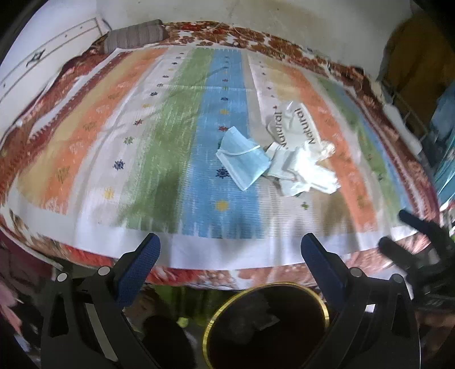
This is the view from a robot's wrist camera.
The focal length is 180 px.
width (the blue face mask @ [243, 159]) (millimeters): 90
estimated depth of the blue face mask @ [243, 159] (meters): 0.27
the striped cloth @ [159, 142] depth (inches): 12
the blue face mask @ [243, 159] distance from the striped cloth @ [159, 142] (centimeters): 17
